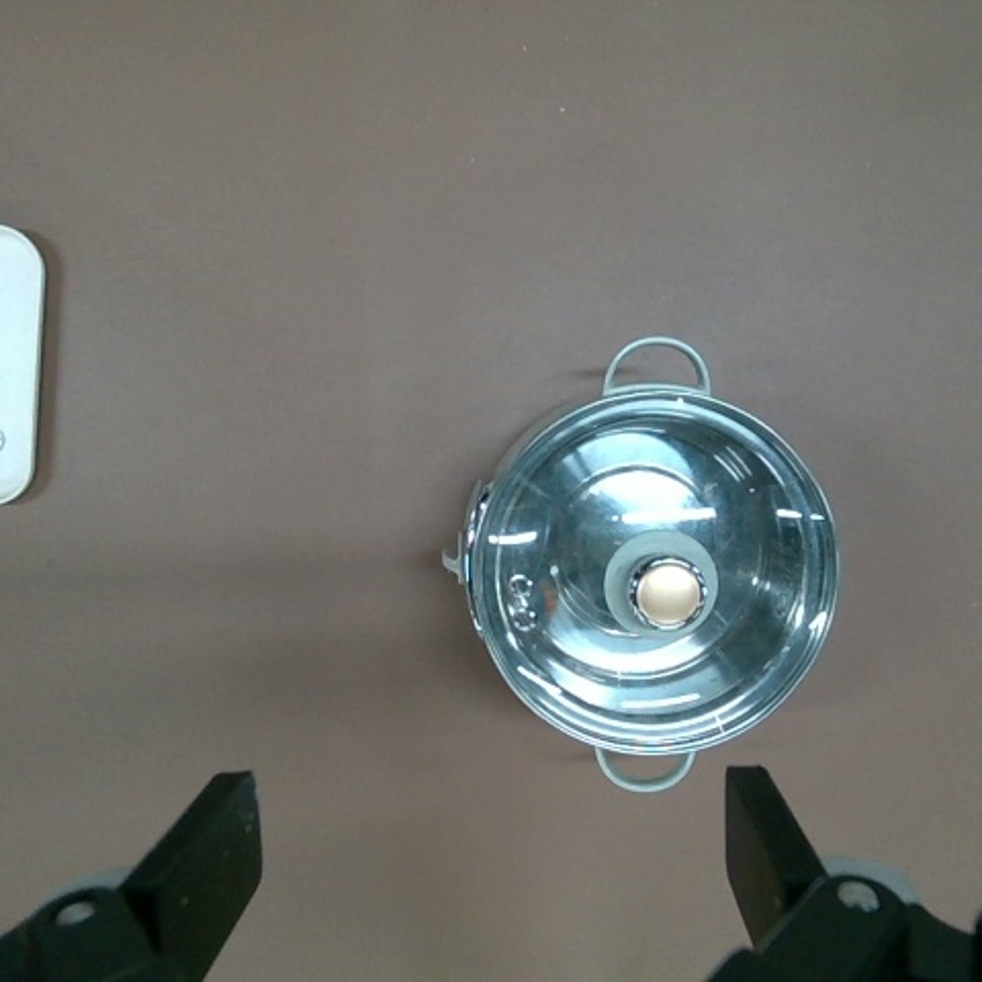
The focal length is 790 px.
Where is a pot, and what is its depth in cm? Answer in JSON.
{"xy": [647, 567], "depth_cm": 47.2}
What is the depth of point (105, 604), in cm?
64.3
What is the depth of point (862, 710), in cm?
66.2
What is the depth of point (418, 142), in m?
0.617
